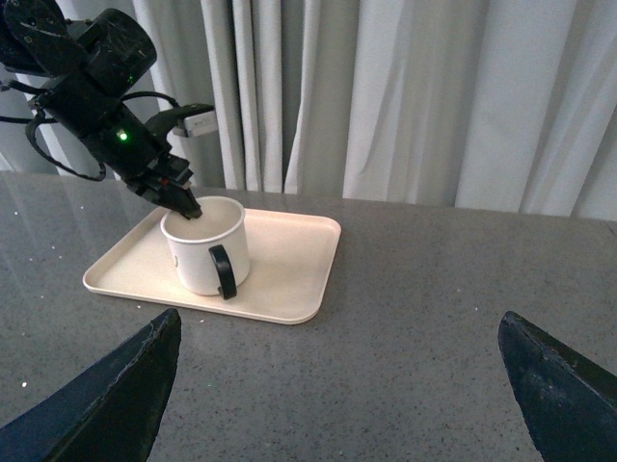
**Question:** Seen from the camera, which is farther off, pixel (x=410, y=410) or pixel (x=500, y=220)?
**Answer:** pixel (x=500, y=220)

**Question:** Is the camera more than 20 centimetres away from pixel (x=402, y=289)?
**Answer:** yes

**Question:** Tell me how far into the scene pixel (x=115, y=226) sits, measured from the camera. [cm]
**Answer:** 60.9

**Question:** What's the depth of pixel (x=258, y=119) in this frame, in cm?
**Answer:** 63.2

